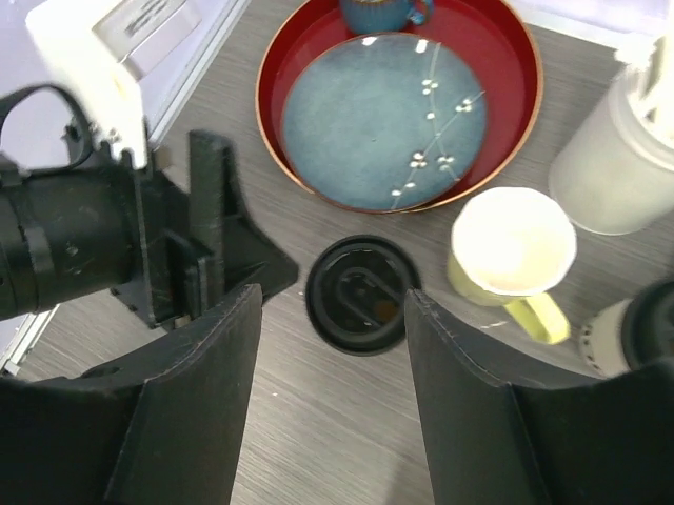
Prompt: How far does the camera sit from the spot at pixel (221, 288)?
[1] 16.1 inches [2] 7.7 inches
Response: [2] 7.7 inches

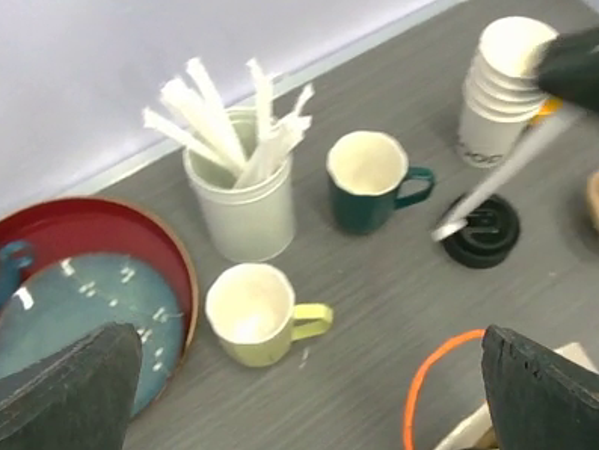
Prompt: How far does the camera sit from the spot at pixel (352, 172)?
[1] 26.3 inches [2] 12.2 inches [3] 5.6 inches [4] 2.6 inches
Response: [1] 26.3 inches

